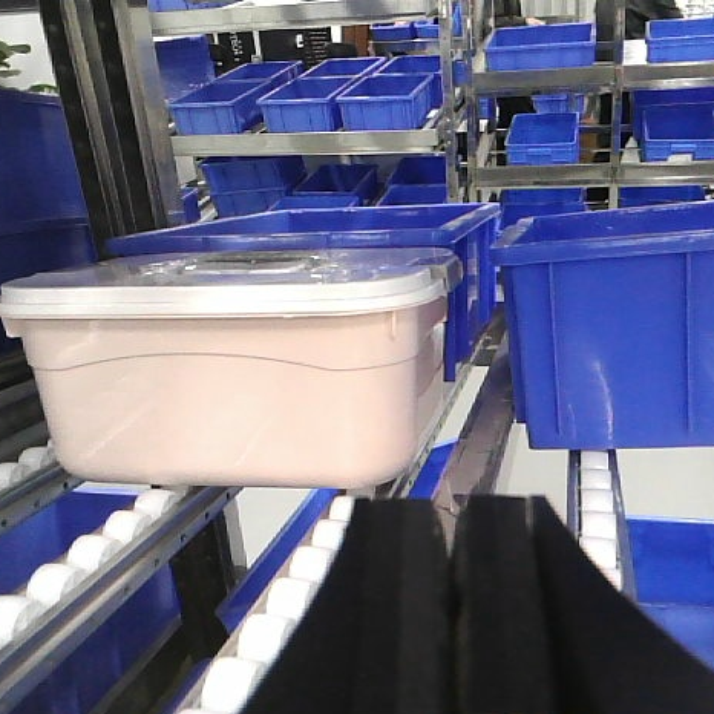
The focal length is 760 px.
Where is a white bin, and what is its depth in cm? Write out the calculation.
Position in the image: (236, 368)
Edges: (36, 376), (442, 366)
Size in the image = sqrt((442 - 36)^2 + (376 - 366)^2) = 406 px
Real size ≈ 28.7 cm
Depth = focal length * real size / size in the image = 760 * 28.7 / 406 = 53.7 cm
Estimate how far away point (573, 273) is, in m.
0.561
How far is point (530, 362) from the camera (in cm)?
59.2
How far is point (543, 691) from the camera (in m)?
0.077
